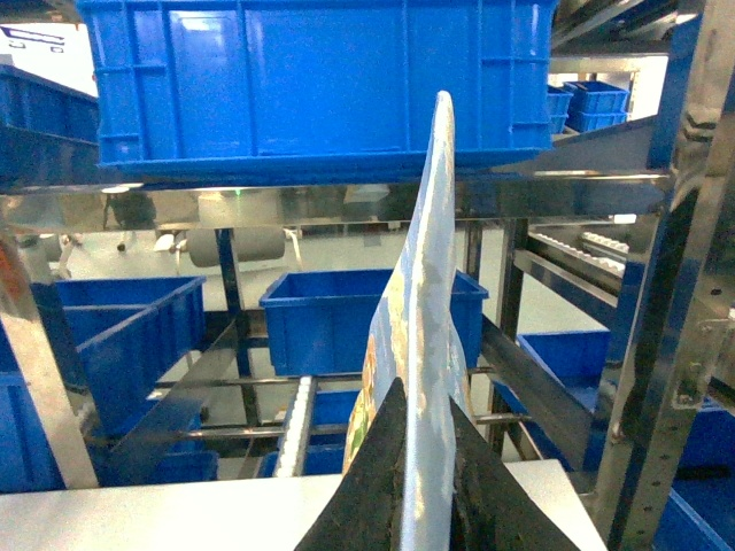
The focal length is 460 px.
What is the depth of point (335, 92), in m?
0.404
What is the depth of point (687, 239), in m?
0.482
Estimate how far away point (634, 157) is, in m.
0.578
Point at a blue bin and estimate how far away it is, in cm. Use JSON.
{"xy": [215, 88], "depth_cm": 39.8}
